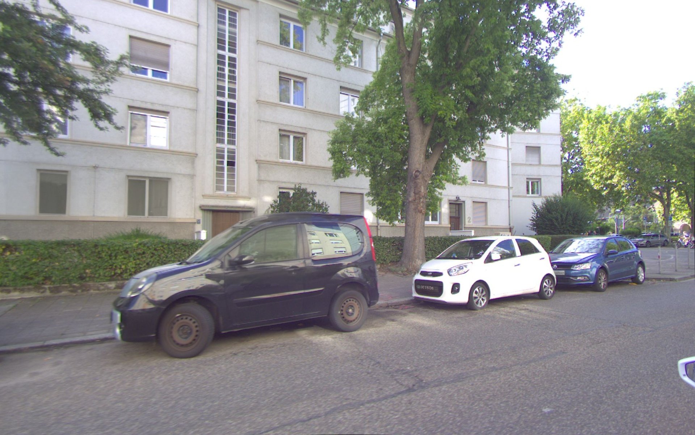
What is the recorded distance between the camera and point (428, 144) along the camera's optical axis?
46.3 ft

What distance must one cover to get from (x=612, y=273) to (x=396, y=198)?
7388 millimetres

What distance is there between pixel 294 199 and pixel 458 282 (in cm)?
1079

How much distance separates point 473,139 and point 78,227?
52.1 ft

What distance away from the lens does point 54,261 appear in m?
8.37

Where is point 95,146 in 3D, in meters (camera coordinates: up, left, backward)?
(2.93, 10.60, -14.83)

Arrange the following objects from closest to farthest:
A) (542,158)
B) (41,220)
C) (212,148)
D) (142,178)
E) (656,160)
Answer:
(41,220) → (142,178) → (212,148) → (542,158) → (656,160)

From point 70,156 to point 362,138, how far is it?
39.1ft

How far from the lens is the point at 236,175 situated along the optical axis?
18032 mm

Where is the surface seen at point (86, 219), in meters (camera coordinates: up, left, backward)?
(0.02, 10.80, -14.58)

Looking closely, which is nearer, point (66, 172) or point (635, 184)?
point (66, 172)

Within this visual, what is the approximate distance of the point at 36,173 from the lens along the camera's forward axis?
13987 millimetres

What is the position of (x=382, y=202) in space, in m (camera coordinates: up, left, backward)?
(0.72, -1.33, -14.80)

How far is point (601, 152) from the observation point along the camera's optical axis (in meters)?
39.0

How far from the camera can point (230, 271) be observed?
4559 mm

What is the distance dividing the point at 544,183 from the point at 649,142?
51.2ft

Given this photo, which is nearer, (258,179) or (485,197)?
(258,179)

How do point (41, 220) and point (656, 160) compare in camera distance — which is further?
point (656, 160)

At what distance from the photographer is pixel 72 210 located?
14379 mm

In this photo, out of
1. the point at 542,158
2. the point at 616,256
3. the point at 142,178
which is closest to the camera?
the point at 616,256

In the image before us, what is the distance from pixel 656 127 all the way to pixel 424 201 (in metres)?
42.2

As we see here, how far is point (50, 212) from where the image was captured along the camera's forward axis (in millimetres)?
13969

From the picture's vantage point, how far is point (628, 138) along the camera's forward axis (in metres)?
38.7
